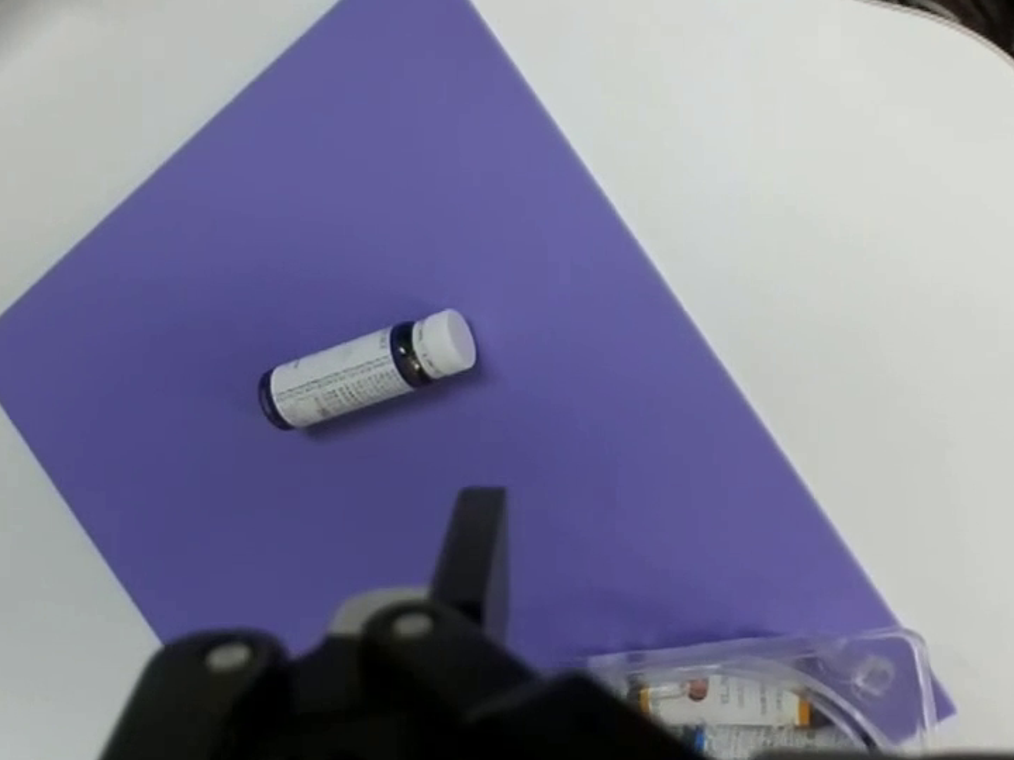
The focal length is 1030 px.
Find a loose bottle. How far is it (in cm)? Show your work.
Position in the image: (347, 377)
Endpoints: (263, 408), (471, 335)
Size in pixels = √((471 − 263)² + (408 − 335)²) = 220 px
Physical size ≈ 8.1 cm
Distance from the camera = focal length × physical size / size in pixels = 1030 × 8.1 / 220 = 37.9 cm
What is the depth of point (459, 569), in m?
0.13
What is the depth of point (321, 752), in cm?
11.2
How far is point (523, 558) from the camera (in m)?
0.39
